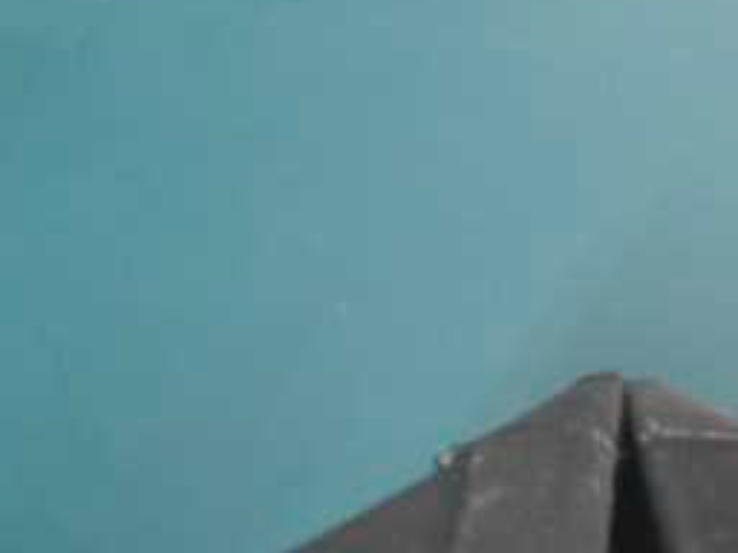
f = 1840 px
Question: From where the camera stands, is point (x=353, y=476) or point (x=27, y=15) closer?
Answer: point (x=353, y=476)

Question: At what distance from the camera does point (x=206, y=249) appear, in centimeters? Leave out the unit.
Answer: 24.4

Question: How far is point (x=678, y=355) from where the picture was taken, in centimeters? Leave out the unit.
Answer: 23.7

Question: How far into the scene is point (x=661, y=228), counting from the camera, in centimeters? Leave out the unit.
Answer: 24.9

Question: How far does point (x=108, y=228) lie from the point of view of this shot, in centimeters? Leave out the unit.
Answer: 24.6

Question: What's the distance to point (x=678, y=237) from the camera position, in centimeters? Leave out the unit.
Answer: 24.8

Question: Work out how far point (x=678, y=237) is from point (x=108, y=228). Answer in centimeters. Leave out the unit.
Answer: 7.6

